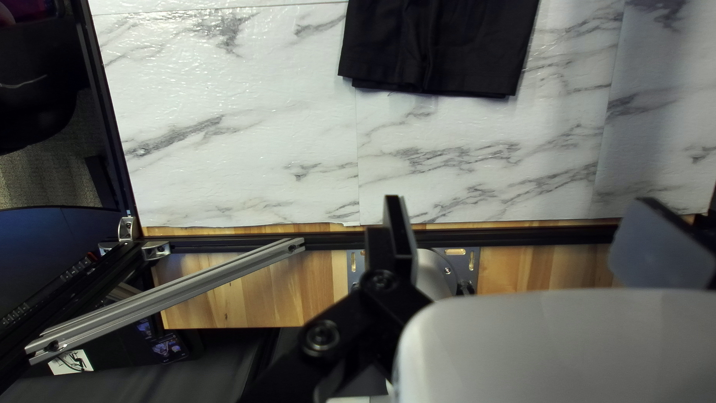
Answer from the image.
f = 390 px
What's the distance from my viewpoint to point (598, 75)? Answer in a sentence.

In this image, the depth of point (598, 75) is roughly 18.4 inches.

Depth of point (55, 75) from the viewer? Answer in a sentence.

From the viewpoint of this photo, point (55, 75) is 33.6 inches away.

Range to point (555, 184)? Answer in a sentence.

From the lens, point (555, 184) is about 20.2 inches away.

Please report the distance between the lens and point (55, 245). Answer in a sentence.

The z-distance from the camera to point (55, 245) is 30.8 inches.

What's the distance to point (195, 187) from the camera position? Answer in a sentence.

The distance from the camera to point (195, 187) is 20.8 inches.

depth from camera for point (345, 212)
Answer in a sentence.

In this image, the depth of point (345, 212) is roughly 21.0 inches.

